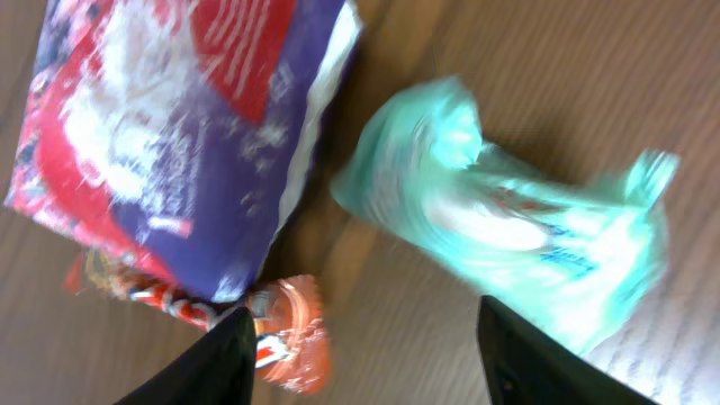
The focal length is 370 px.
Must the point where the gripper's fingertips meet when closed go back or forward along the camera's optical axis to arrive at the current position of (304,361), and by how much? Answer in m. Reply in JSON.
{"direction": "forward", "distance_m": 0.056}

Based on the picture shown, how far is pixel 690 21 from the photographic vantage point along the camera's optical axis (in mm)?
145

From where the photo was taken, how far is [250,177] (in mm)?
135

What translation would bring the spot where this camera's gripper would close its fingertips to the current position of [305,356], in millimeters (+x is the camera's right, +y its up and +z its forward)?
(-21, -29, 55)

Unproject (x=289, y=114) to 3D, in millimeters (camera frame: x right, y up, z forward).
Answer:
(-25, 32, 136)

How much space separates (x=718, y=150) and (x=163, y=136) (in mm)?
213

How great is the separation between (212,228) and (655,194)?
7.00 inches

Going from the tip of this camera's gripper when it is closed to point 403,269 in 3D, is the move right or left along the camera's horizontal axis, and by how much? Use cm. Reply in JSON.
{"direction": "right", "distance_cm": 2.3}

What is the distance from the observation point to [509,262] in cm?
13.5

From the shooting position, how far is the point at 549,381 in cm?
6.1

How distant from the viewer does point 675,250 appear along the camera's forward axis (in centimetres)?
14.8

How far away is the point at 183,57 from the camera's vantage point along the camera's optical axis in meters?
0.132

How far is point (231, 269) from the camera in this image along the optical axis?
14.1cm

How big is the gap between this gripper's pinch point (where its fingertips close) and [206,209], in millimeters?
76

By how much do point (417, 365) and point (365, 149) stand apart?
106 millimetres

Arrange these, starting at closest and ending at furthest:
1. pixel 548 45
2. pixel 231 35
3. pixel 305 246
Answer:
1. pixel 231 35
2. pixel 548 45
3. pixel 305 246

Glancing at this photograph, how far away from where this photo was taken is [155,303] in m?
0.167

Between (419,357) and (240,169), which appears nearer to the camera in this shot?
(240,169)

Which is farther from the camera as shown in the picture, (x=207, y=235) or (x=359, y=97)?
(x=359, y=97)

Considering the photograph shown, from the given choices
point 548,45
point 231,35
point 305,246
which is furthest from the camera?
point 305,246

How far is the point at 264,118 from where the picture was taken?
5.24 inches

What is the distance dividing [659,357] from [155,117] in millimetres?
220

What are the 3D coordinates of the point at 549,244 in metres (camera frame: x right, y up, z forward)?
(0.068, -0.016, 0.129)

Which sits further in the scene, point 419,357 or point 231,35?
point 419,357

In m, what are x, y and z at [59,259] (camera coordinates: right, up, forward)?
(-0.189, -0.037, 0.229)

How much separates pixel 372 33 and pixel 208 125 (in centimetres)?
9.3

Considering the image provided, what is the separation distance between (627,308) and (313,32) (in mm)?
165
